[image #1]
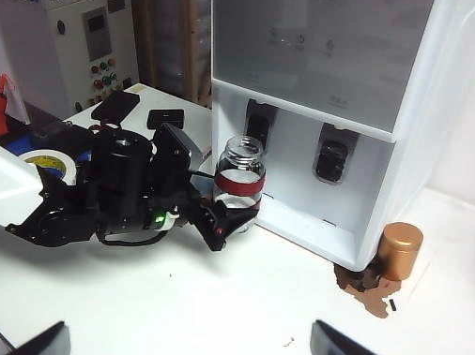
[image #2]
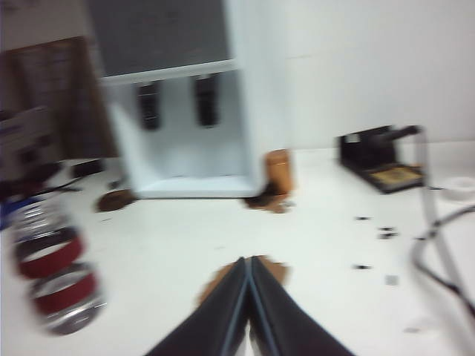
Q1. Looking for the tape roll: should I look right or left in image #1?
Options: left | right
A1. left

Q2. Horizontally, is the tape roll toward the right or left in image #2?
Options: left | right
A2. right

